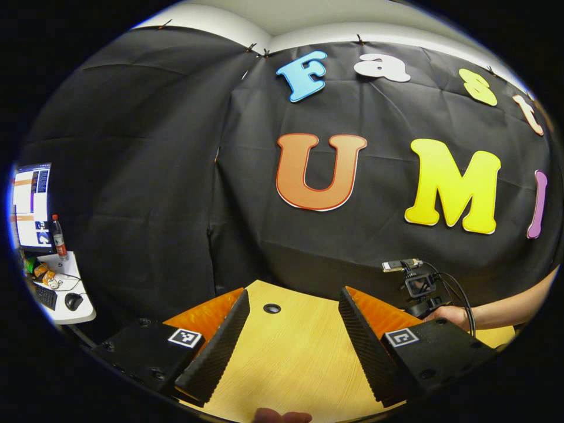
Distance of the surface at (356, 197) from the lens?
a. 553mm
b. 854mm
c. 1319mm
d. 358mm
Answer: a. 553mm
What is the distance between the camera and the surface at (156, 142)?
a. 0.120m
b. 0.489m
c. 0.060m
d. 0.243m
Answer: b. 0.489m
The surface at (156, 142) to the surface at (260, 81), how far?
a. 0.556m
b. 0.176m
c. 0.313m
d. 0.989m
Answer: a. 0.556m
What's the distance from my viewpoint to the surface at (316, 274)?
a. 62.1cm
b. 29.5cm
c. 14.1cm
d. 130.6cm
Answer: a. 62.1cm
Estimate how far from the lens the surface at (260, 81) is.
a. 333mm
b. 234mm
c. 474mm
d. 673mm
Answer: d. 673mm
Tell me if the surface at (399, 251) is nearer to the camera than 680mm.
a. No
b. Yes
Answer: b. Yes
